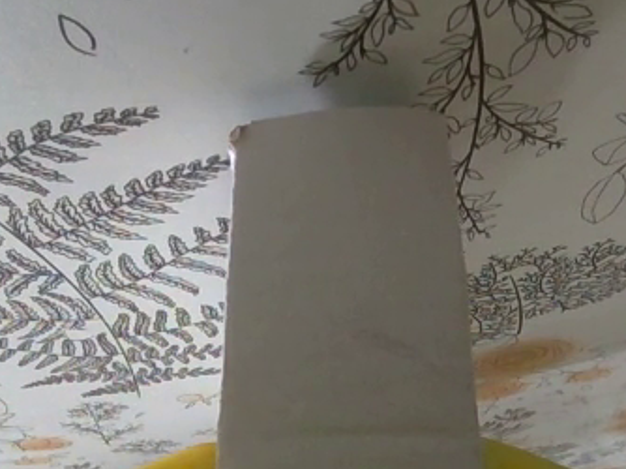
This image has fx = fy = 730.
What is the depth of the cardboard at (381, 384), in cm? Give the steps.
Actual span: about 2.8 cm
Endpoints: (223, 384), (471, 384)
Span in pixels = 471 - 223 = 248 px
Depth = focal length * actual span / span in pixels = 730 * 2.8 / 248 = 8.2 cm
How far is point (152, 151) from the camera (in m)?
0.105
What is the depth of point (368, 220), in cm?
8.8
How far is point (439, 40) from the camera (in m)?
0.093
